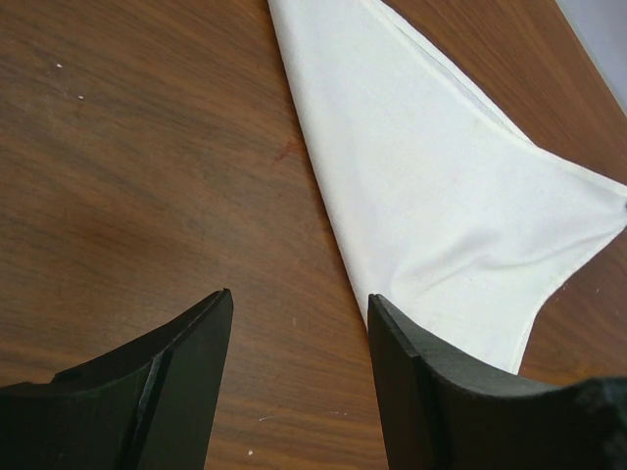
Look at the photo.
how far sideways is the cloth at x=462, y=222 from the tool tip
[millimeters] Close to 147 millimeters to the right.
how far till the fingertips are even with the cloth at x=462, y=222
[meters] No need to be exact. Looks like 0.17 meters.
